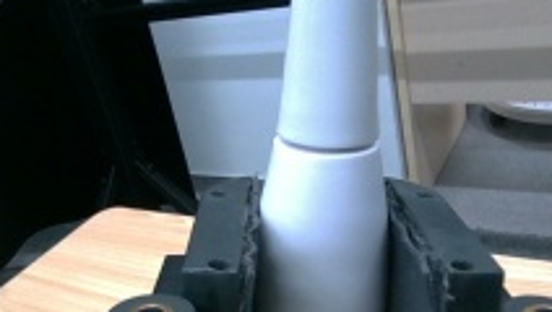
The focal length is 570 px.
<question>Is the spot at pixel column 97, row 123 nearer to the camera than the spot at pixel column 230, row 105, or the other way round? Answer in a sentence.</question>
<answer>Out of the spot at pixel column 230, row 105 and the spot at pixel column 97, row 123, closest to the camera is the spot at pixel column 97, row 123.</answer>
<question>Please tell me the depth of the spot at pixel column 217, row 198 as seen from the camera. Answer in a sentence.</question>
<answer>The spot at pixel column 217, row 198 sits 0.3 ft from the camera.</answer>
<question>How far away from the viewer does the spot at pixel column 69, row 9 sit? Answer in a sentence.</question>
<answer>Along the camera's viewing axis, the spot at pixel column 69, row 9 is 4.3 ft out.</answer>
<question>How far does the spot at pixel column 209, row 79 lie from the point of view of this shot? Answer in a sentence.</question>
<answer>The depth at the spot at pixel column 209, row 79 is 5.4 ft.</answer>
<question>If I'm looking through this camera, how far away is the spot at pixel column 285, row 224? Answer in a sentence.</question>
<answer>The depth of the spot at pixel column 285, row 224 is 0.3 ft.</answer>
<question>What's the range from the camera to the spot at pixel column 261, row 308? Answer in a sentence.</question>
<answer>Seen from the camera, the spot at pixel column 261, row 308 lies at a depth of 0.3 ft.</answer>
